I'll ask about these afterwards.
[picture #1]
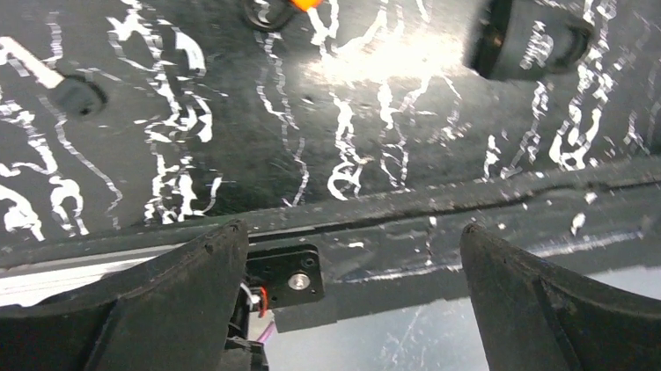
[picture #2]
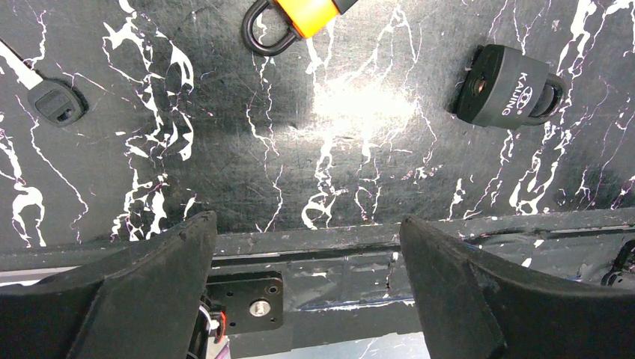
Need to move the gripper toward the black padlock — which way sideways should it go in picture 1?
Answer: right
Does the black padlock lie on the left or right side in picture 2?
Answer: right
